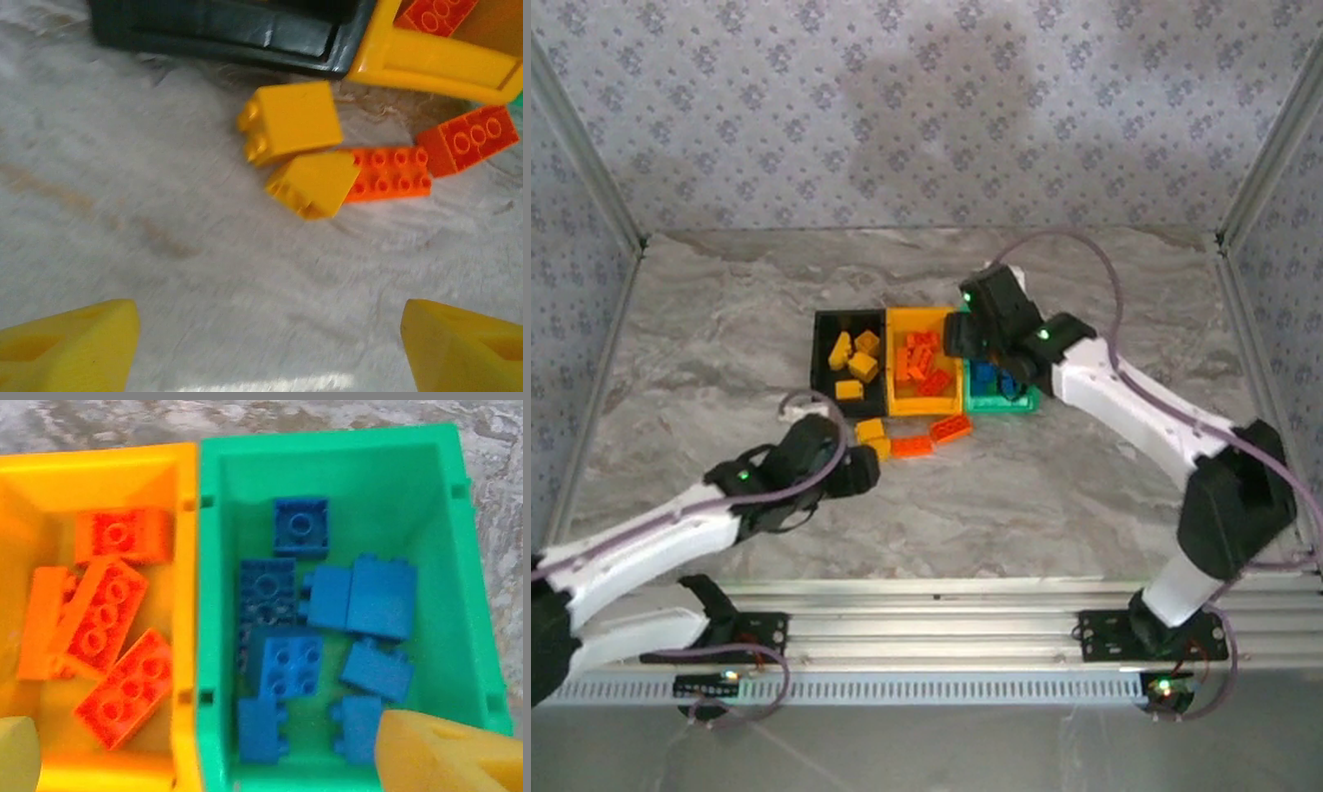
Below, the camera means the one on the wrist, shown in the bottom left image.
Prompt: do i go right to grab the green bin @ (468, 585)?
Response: Yes.

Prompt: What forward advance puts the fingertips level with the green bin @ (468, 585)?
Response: 9.7 cm.

